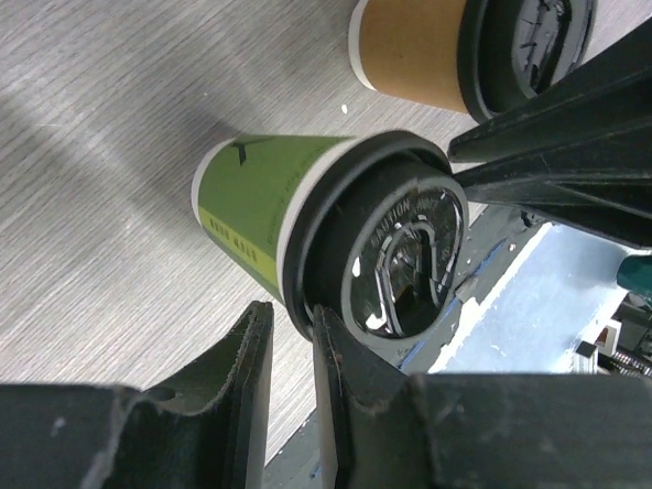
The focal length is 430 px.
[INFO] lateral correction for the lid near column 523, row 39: right by 103 mm
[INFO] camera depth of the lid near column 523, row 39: 190 mm
